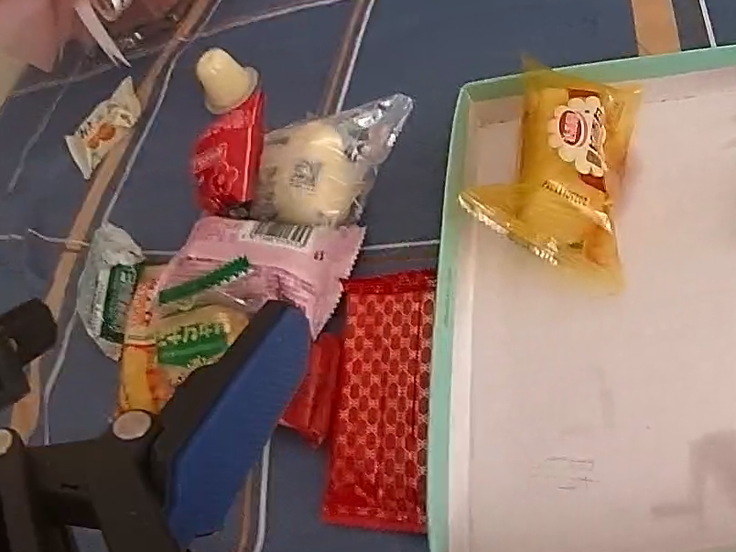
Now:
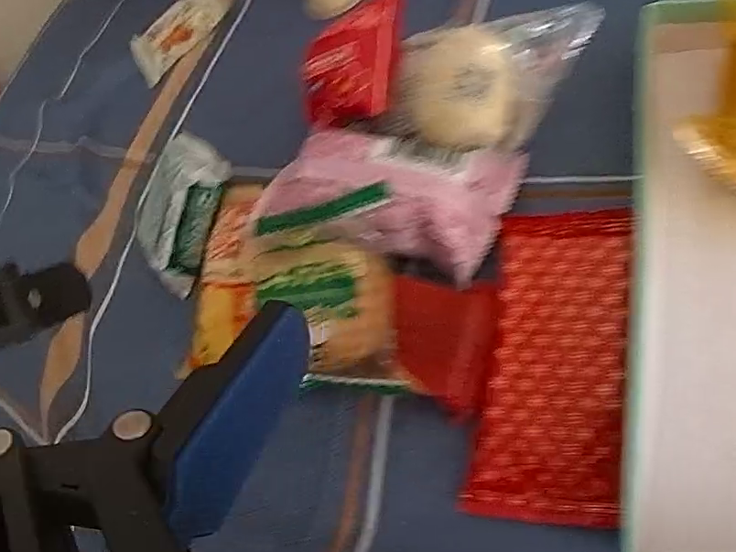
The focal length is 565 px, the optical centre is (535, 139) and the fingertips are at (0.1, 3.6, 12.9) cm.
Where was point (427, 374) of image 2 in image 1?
[287, 411]
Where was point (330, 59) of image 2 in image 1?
[209, 157]
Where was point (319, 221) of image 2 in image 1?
[201, 290]
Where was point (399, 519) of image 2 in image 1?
[279, 531]
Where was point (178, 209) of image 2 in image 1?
[104, 286]
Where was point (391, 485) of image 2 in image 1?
[272, 504]
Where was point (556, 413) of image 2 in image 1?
[387, 438]
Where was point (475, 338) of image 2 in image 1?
[325, 380]
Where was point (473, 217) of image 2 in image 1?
[316, 282]
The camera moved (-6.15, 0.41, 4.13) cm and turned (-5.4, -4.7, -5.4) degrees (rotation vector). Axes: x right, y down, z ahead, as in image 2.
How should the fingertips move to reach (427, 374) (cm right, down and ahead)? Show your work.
In image 1: (287, 411)
Lens distortion: too large to triangulate
Estimated depth ≈ 18.1 cm
Right of the camera ≈ -3.7 cm
Down from the camera ≈ 8.1 cm
Offset = (right, down, depth) - fingertips = (-3.7, 8.1, 18.1) - (0.1, 3.6, 12.9) = (-3.8, 4.5, 5.2) cm
If I closed now, would that point be between the fingertips? no
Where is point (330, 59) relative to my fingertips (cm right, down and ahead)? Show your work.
In image 1: (209, 157)
Lens distortion: too large to triangulate
Estimated depth ≈ 24.8 cm
Right of the camera ≈ -9.5 cm
Down from the camera ≈ -3.7 cm
Offset = (right, down, depth) - fingertips = (-9.5, -3.7, 24.8) - (0.1, 3.6, 12.9) = (-9.6, -7.3, 11.9) cm
If I closed now, would that point be between the fingertips? no
